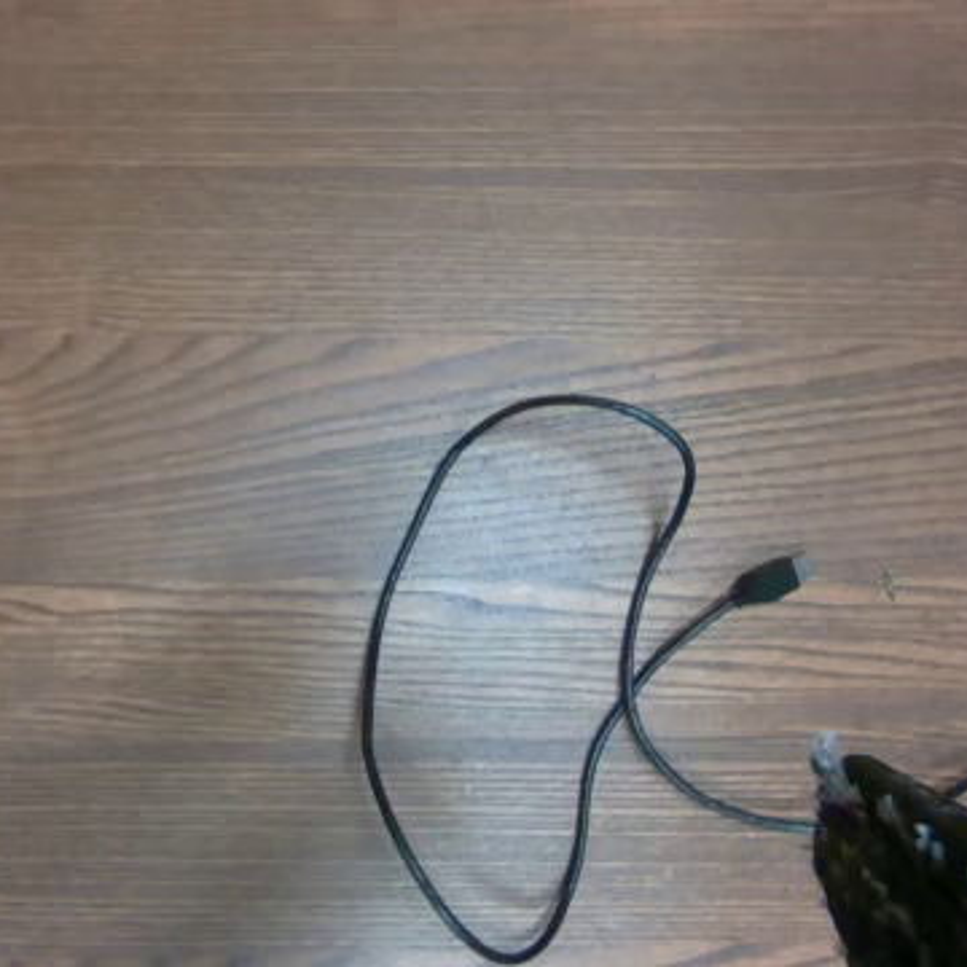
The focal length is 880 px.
Is the small plug at (777, 576) less than 28 in from the gripper's fingertips?
Answer:
Yes
